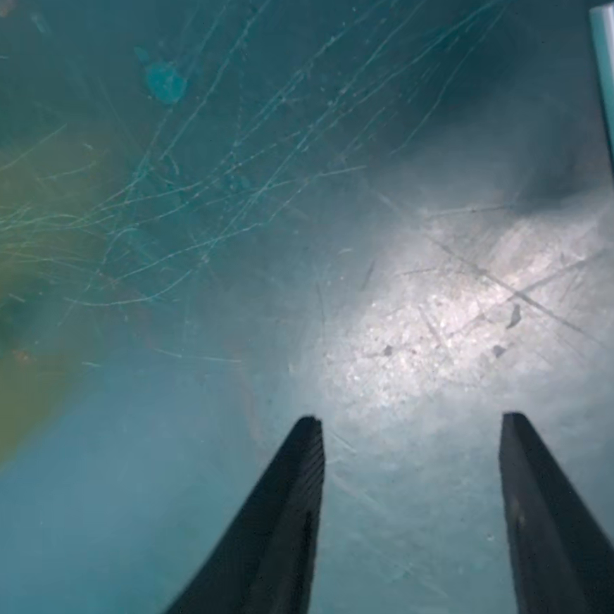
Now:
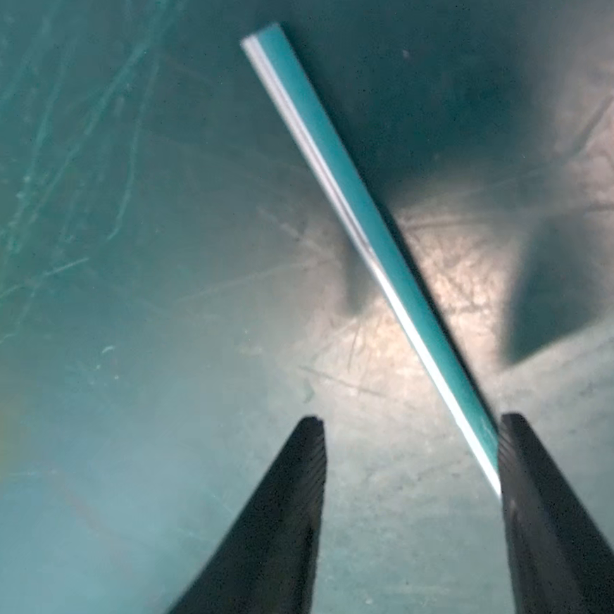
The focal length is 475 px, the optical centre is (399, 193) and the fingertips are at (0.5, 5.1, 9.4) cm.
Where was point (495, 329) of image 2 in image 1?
out of view
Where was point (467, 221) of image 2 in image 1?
out of view
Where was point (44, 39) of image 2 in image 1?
out of view
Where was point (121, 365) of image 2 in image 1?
[350, 266]
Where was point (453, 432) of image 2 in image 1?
out of view
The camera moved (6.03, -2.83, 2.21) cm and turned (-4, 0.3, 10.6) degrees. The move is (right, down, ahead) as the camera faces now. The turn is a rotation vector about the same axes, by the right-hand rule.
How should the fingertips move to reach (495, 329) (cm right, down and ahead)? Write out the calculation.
In image 1: out of view, so can't triangulate
Estimated depth: about 10.1 cm
Right of the camera: about 2.0 cm
Down from the camera: about 2.7 cm
Offset = (right, down, depth) - fingertips = (2.0, 2.7, 10.1) - (0.5, 5.1, 9.4) = (1.5, -2.4, 0.7) cm
Between the fingers? no
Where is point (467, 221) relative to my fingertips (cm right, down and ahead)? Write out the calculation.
In image 1: out of view, so can't triangulate
Estimated depth: about 9.2 cm
Right of the camera = (x - centre x) * depth / focal length = (467 - 399) * 9.2 / 475 = 1.3 cm
Down from the camera = (y - centre y) * depth / focal length = (221 - 193) * 9.2 / 475 = 0.5 cm
Offset = (right, down, depth) - fingertips = (1.3, 0.5, 9.2) - (0.5, 5.1, 9.4) = (0.8, -4.6, -0.2) cm
Between the fingers? no
